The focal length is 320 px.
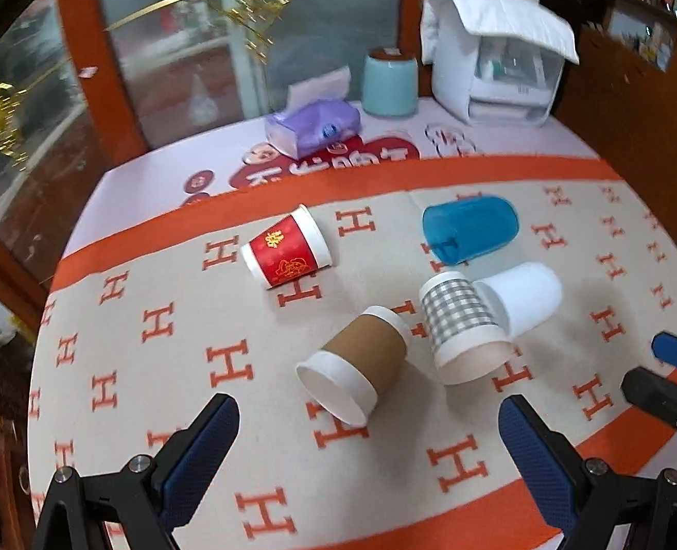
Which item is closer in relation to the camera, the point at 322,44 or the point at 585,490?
the point at 585,490

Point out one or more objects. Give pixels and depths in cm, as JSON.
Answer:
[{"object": "red paper cup", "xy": [287, 253], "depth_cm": 30.4}, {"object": "white plastic cup", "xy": [523, 297], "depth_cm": 25.5}, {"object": "brown-sleeved paper cup", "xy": [355, 364], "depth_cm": 21.9}, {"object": "teal canister", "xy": [390, 83], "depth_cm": 50.9}, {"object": "blue plastic cup", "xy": [469, 228], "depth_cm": 30.8}, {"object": "grey plaid paper cup", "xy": [462, 328], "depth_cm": 23.2}]

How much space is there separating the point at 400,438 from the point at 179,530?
22.8 centimetres

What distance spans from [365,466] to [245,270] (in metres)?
0.247

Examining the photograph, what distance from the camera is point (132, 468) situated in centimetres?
6.2

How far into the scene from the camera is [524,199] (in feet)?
1.369

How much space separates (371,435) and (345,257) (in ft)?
0.644

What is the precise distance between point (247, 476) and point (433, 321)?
0.213 m

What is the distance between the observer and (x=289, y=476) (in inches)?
8.93

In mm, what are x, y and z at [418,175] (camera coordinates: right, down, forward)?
(117, -151, 450)

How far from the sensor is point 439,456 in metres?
0.229

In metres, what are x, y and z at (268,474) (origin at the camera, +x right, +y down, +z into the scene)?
(-0.064, 0.168, 0.228)

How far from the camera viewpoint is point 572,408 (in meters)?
0.235

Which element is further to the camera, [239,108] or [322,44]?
[239,108]

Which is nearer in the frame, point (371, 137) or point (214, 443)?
point (214, 443)

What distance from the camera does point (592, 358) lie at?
26.4cm

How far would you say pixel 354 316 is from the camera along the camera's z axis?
316 millimetres

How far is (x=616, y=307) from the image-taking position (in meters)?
0.297
